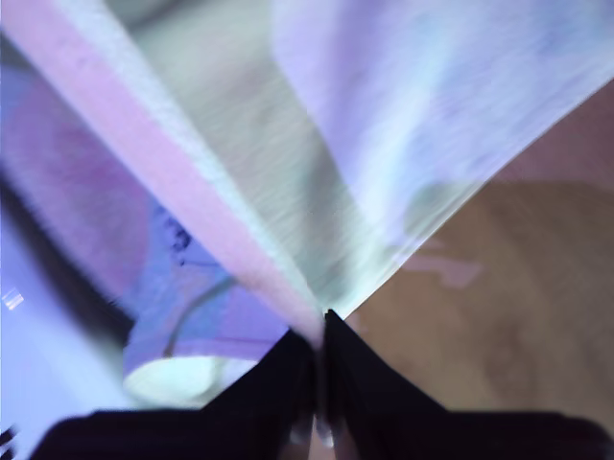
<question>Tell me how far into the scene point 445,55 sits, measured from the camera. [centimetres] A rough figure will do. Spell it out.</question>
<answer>twenty centimetres</answer>
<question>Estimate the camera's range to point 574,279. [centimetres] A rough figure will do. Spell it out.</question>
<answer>twenty-one centimetres</answer>
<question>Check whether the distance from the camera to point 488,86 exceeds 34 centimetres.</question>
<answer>no</answer>
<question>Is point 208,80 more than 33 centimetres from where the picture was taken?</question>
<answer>no</answer>
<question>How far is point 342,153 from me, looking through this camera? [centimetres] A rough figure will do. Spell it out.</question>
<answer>twenty-one centimetres</answer>
